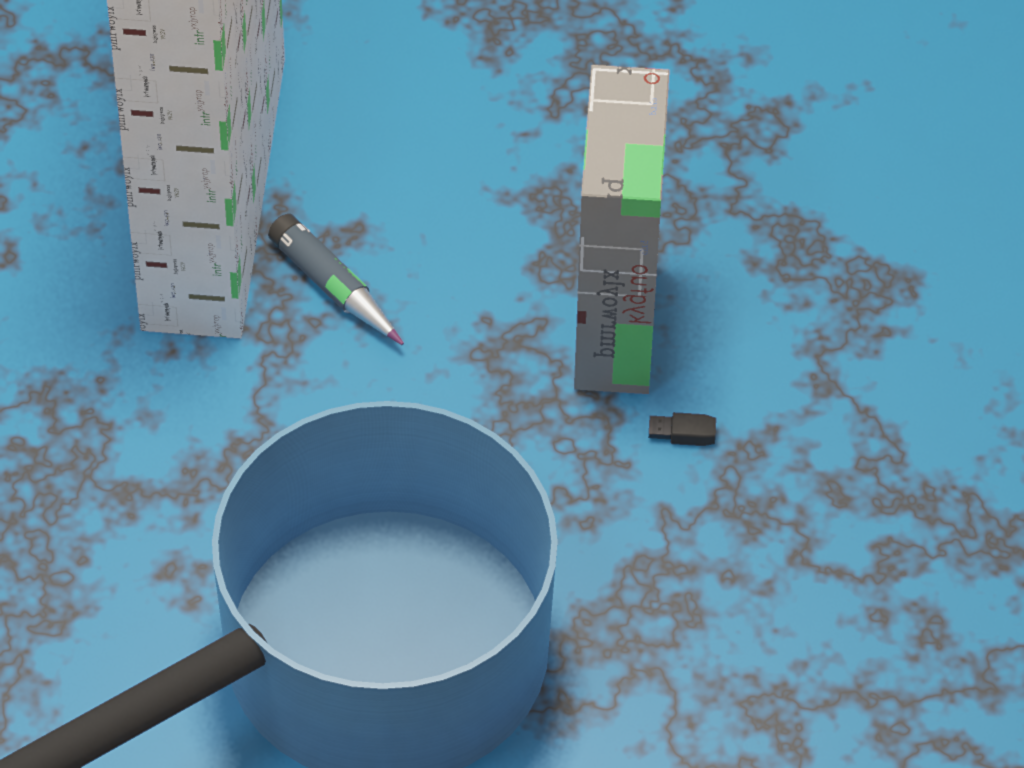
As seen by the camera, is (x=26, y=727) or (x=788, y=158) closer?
(x=26, y=727)

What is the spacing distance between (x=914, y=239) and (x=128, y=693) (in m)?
0.552

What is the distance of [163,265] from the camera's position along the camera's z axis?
2208mm

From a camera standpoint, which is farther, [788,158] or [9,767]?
[788,158]

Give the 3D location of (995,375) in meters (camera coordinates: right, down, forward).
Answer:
(0.259, -0.005, 2.246)

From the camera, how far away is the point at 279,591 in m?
2.156

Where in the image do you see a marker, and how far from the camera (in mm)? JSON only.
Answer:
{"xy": [329, 273], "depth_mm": 2260}

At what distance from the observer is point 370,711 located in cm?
203.5

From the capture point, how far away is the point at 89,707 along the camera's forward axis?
2119 millimetres

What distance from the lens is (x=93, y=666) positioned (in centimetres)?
213.3

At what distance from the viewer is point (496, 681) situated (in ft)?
6.729

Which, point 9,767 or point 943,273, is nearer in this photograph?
point 9,767

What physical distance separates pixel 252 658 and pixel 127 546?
17.0 cm

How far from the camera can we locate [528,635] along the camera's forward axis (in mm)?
2050

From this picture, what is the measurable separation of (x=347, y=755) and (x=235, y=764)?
2.48 inches

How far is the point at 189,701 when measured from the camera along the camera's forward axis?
6.600 ft

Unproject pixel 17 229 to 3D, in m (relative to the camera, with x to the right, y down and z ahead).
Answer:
(-0.271, -0.085, 2.297)

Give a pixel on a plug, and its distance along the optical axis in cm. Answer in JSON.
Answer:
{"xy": [684, 428], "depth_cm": 221.1}

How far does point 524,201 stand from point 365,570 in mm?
260
